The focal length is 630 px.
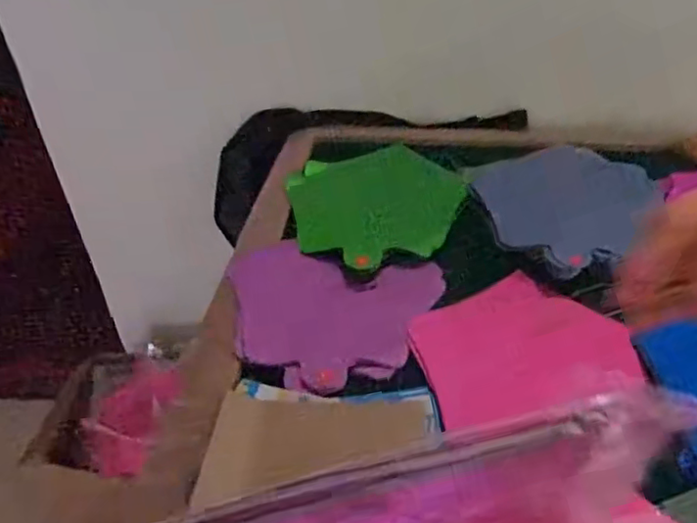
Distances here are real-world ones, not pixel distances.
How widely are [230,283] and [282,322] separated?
9.5 centimetres

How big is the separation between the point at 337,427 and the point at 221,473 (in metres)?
0.106

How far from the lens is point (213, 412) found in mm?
571

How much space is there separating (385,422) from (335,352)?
4.18 inches

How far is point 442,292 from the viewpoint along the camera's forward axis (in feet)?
2.310

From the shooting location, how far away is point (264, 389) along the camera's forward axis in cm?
60.0

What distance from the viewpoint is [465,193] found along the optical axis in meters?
0.851

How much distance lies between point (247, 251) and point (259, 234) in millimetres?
36

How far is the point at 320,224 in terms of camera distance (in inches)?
31.22

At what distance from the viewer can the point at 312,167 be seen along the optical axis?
0.915m

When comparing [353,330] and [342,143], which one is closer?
[353,330]

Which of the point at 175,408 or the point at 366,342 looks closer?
the point at 175,408

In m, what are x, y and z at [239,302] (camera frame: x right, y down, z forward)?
(-0.118, 0.044, 0.692)

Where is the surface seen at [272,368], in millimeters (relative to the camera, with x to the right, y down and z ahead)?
(-74, 105, 623)

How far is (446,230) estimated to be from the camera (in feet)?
2.563

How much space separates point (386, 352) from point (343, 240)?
175mm

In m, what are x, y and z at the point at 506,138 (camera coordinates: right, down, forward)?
(0.261, -0.203, 1.022)

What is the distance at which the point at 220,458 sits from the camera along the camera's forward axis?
511mm

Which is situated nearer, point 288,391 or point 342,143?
point 288,391

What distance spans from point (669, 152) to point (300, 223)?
22.78 inches

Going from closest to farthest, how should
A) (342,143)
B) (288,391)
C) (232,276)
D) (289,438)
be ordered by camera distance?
(289,438) < (288,391) < (232,276) < (342,143)

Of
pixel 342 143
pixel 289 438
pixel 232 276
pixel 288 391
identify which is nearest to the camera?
pixel 289 438

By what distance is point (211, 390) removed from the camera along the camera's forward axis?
1.946ft
